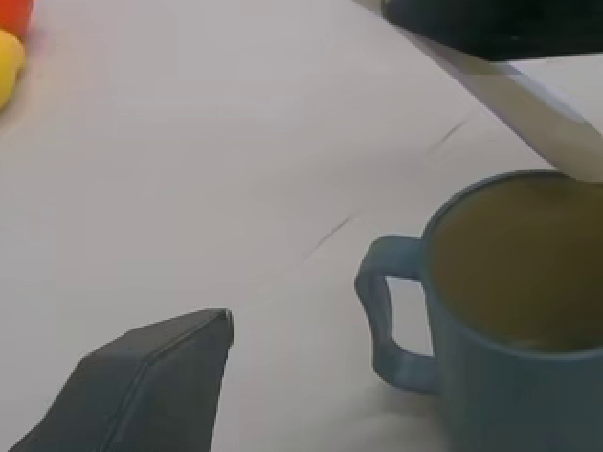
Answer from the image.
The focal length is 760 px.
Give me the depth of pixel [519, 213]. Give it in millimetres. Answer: I'd say 242 millimetres.
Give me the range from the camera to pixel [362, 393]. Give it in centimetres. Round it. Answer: Depth: 30 centimetres.
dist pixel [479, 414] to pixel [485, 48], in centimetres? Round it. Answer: My estimate is 12 centimetres.
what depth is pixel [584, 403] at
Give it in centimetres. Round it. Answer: About 22 centimetres from the camera.
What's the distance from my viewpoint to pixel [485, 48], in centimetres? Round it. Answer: I'd estimate 19 centimetres.
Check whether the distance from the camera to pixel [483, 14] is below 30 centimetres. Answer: Yes.
